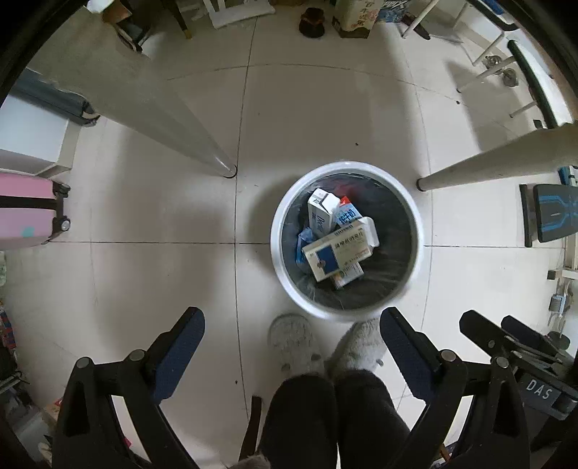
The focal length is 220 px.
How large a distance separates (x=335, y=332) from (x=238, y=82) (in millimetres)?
823

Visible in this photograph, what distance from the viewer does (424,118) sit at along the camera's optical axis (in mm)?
554

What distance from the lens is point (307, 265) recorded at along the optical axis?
426mm

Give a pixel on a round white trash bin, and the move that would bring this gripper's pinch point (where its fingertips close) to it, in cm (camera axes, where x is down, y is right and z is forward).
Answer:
(415, 231), offset (-5.5, 20.4, 18.8)

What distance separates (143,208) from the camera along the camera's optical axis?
556mm

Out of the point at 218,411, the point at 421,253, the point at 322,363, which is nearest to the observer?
the point at 421,253

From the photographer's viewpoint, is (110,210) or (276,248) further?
(110,210)

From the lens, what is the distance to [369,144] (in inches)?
22.16

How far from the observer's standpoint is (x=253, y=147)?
22.00 inches

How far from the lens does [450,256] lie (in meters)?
0.593

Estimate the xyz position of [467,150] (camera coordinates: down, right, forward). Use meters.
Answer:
(-0.343, 0.653, 0.563)

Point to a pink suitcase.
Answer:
(25, 211)

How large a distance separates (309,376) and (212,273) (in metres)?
0.376

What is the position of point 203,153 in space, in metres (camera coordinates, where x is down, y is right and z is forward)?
(-0.154, -0.149, 0.332)

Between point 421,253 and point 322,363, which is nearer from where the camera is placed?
point 421,253

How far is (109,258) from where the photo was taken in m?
0.564

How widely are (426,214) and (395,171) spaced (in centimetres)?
16.6

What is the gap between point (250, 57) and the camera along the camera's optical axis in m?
0.535

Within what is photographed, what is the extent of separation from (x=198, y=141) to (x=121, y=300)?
24.89 inches
